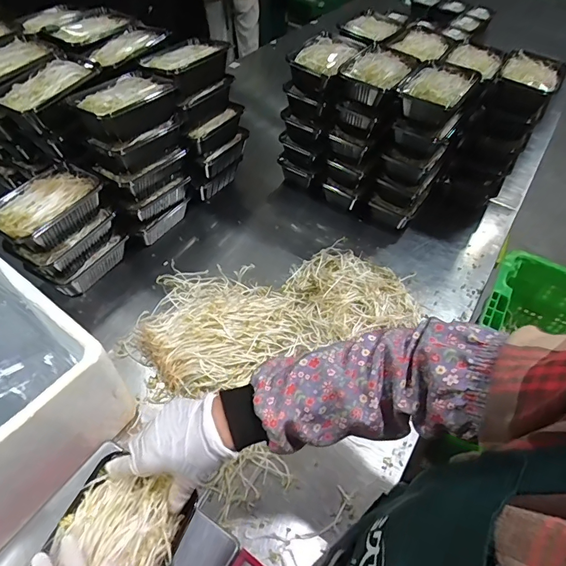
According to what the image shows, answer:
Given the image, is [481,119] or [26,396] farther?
[481,119]

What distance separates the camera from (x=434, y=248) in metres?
0.969

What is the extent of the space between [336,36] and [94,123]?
564mm

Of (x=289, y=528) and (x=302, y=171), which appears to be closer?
(x=289, y=528)

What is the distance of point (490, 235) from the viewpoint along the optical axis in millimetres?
1008

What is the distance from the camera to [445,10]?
1.890 metres

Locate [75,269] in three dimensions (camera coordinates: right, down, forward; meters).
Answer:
(-0.394, -0.026, 0.784)

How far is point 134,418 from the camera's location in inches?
26.20

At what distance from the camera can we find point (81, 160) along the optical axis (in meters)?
0.774

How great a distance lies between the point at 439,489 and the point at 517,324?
735mm

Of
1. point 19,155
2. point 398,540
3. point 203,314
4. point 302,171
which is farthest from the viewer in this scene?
point 302,171

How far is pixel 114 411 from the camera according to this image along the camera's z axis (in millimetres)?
596

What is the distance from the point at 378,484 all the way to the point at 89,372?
44.4 centimetres

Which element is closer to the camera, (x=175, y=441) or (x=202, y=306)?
(x=175, y=441)

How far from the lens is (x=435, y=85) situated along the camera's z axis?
2.559ft

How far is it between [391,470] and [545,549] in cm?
42.8

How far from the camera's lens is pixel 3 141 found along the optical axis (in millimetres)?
837

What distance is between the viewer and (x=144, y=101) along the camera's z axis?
0.721m

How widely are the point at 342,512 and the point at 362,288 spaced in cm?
39.6

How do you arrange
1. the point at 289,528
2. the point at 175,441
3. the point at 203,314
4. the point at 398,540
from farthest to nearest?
the point at 203,314 → the point at 289,528 → the point at 175,441 → the point at 398,540

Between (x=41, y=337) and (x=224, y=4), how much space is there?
1.875m

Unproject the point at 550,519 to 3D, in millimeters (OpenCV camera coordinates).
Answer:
(150, 132, 230)

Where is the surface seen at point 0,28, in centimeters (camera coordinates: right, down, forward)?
(-56.1, -50.5, 81.7)
